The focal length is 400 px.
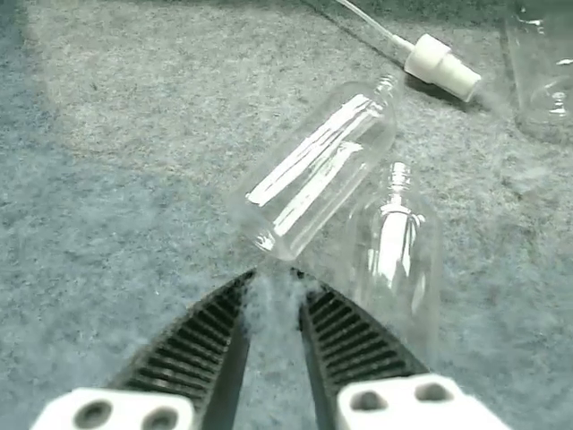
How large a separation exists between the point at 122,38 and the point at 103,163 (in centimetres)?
10.1

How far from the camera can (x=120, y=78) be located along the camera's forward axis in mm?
254

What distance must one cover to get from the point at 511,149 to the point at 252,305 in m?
0.180

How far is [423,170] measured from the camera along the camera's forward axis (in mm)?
217

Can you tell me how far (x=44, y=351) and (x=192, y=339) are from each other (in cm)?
11.8

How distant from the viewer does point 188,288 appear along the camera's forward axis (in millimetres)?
190

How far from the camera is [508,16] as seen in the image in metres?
0.273

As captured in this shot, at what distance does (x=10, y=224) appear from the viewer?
208 mm

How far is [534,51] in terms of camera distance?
0.844 feet

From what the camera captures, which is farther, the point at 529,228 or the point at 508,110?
the point at 508,110

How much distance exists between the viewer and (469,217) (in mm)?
204

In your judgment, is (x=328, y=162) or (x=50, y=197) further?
(x=50, y=197)

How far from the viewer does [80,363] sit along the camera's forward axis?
0.577 feet

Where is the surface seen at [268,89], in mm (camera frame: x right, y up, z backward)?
(-11, 76, -247)

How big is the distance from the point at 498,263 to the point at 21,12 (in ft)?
1.140

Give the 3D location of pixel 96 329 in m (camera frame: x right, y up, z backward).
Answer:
(-0.086, -0.052, -0.182)

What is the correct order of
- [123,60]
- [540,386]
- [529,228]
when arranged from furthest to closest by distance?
[123,60] > [529,228] > [540,386]

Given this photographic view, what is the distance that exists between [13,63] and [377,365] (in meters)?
0.294

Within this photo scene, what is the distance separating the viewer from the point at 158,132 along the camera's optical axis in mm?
233

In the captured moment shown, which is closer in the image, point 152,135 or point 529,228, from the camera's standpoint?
point 529,228

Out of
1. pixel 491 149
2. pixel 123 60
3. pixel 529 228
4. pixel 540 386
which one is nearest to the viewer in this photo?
pixel 540 386

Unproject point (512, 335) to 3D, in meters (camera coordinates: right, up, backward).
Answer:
(0.099, -0.053, -0.177)

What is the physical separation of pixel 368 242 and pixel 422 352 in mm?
55
